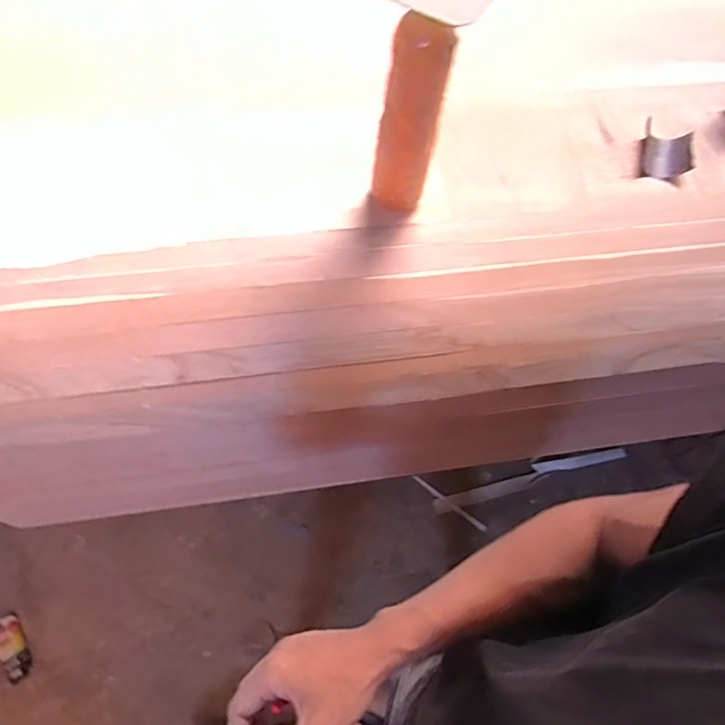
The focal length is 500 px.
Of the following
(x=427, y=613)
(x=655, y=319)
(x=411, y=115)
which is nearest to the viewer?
(x=427, y=613)

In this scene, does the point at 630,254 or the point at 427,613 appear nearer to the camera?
the point at 427,613

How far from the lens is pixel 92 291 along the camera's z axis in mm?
707

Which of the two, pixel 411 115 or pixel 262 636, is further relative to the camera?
pixel 262 636

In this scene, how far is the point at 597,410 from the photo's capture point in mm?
878

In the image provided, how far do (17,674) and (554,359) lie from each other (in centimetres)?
150.5

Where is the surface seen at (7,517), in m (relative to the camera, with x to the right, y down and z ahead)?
(-0.566, 0.246, 0.789)

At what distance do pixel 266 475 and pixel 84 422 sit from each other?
0.977 ft

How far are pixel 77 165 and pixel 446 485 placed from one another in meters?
1.22

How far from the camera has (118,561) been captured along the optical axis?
1.40m

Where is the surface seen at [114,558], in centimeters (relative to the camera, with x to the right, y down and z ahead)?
(-69.7, 55.0, 140.1)

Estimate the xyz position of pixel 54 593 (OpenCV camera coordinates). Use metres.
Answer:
(-0.836, 0.625, 1.351)

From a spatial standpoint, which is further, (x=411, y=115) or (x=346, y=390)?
(x=346, y=390)

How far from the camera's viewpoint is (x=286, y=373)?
2.462ft

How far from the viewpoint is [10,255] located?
0.81 metres

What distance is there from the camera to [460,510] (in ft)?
4.91

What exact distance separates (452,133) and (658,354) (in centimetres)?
48.9

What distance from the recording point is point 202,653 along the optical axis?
52.81 inches

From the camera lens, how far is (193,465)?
0.80m

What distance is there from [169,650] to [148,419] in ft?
3.07

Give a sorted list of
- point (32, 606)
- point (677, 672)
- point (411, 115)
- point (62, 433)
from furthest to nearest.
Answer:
point (32, 606)
point (62, 433)
point (411, 115)
point (677, 672)

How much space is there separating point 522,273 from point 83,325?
2.133 feet

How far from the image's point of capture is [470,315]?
76.8 cm
